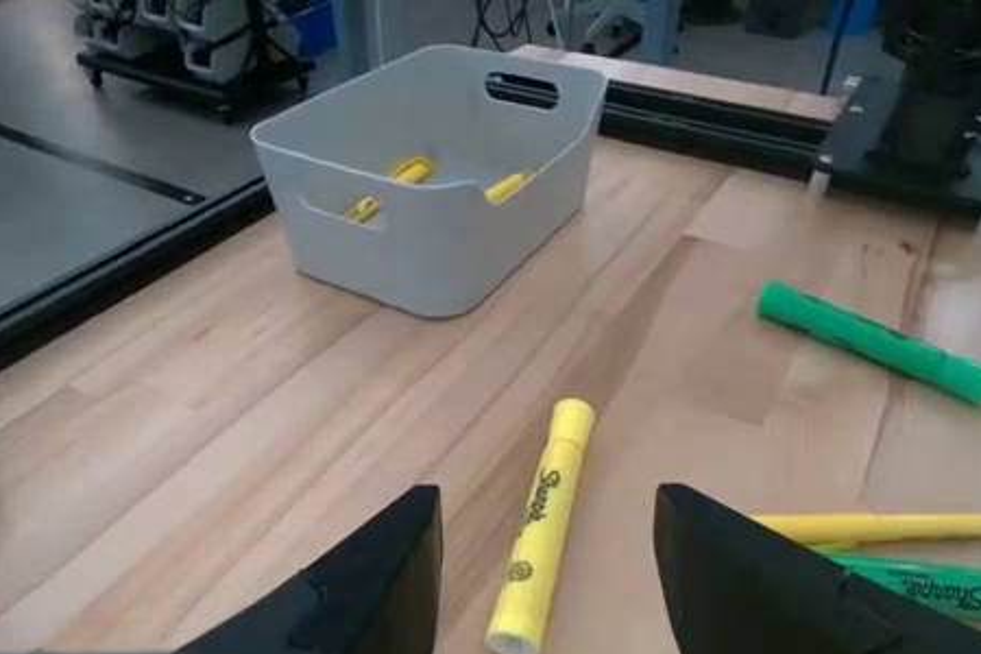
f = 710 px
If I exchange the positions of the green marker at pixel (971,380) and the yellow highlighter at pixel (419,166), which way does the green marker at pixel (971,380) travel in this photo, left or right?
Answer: left
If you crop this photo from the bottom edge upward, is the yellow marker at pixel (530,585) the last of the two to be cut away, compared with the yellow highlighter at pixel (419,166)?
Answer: no
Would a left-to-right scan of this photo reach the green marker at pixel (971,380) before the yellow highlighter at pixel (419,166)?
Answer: no
